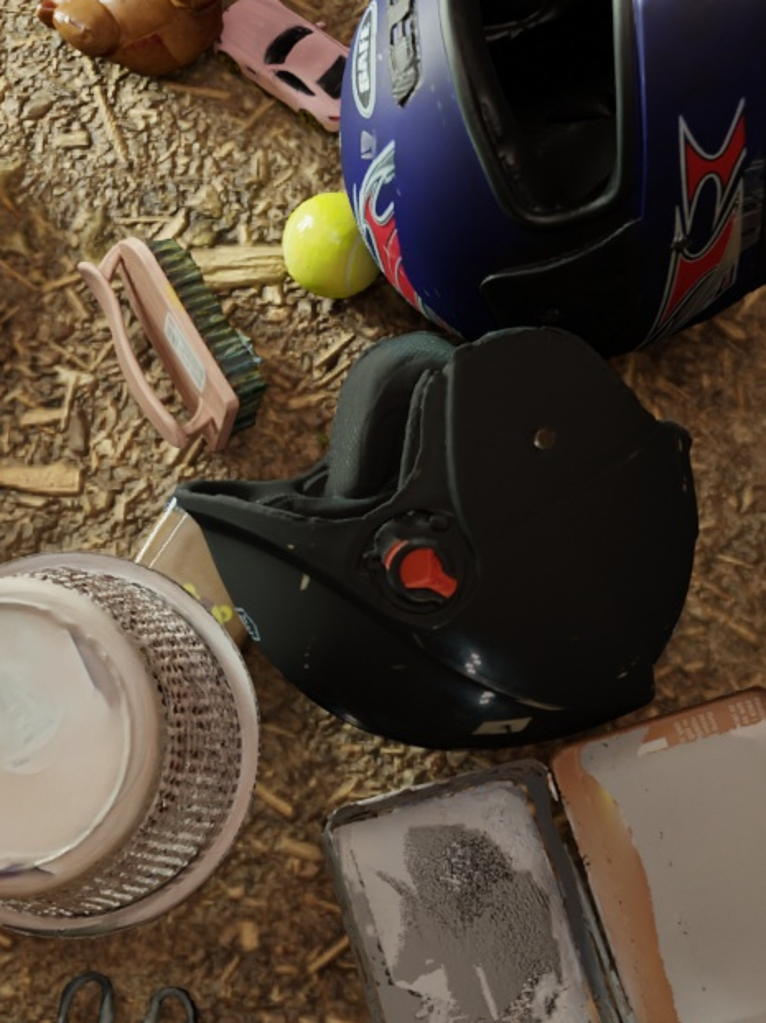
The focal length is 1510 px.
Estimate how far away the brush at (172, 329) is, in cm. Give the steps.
Edge pixels: (114, 245), (230, 439)
Physical size across the view: about 14.1 cm
Size in pixels = sqrt((230 - 114)^2 + (439 - 245)^2) = 226 px
Distance from the camera = focal length * physical size / size in pixels = 1510 * 14.1 / 226 = 94.2 cm
